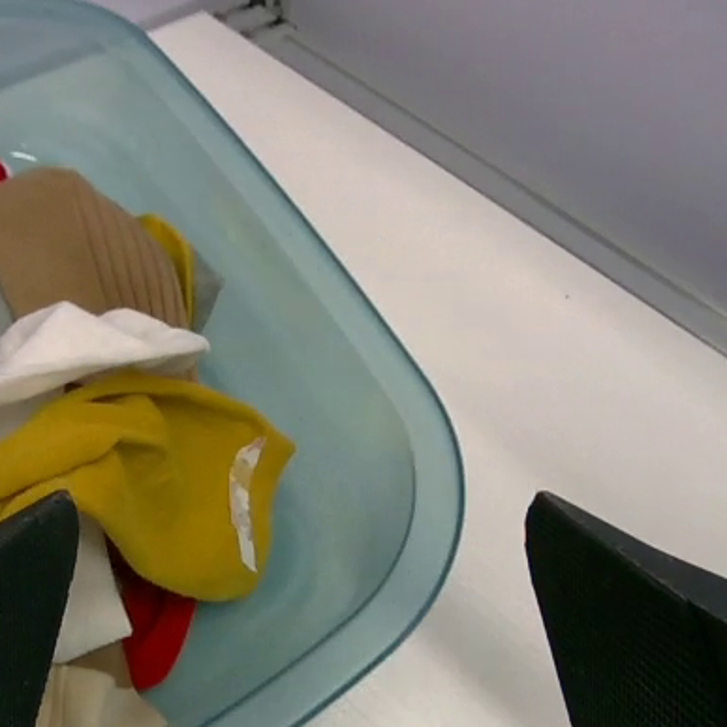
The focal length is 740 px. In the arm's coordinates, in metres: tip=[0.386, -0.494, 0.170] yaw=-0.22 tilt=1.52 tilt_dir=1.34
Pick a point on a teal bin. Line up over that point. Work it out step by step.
Teal bin: pixel (51, 81)
Spot straight below the gripper: (252, 717)
Gap right in the image ≈ -0.115 m
Gap up in the image ≈ 0.272 m
Image right, in the arm's axes = (cos(yaw), sin(yaw)) = (cos(-0.22), sin(-0.22)) = (0.976, -0.218)
Image up, in the arm's axes = (-sin(yaw), cos(yaw)) = (0.218, 0.976)
Move = gap right * image right + gap up * image up = -0.115 * (0.976, -0.218) + 0.272 * (0.218, 0.976) = (-0.053, 0.291) m
Target = tip + move = (0.386, -0.494) + (-0.053, 0.291) = (0.333, -0.203) m
Length of the move = sqrt((-0.053)^2 + 0.291^2) = 0.296 m
Already lined up (within 0.02 m)? 0.296 >= 0.02, so no
